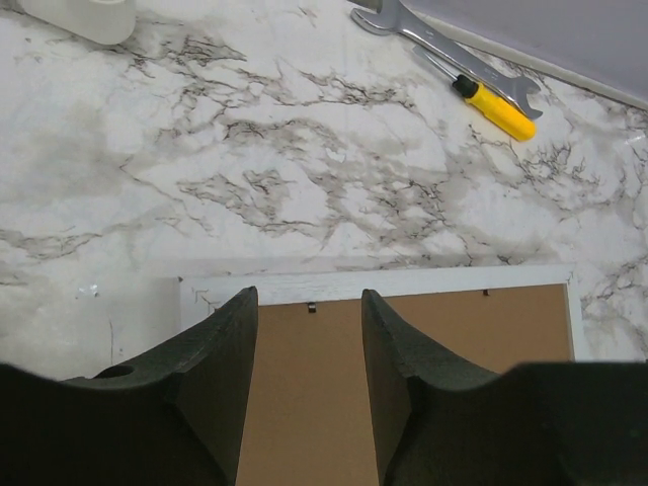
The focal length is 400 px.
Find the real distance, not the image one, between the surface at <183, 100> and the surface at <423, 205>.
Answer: 192 mm
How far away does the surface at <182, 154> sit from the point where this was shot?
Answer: 241 mm
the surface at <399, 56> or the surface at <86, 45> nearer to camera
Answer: the surface at <86, 45>
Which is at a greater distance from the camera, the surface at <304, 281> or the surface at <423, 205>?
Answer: the surface at <423, 205>
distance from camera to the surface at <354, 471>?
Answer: 250 mm
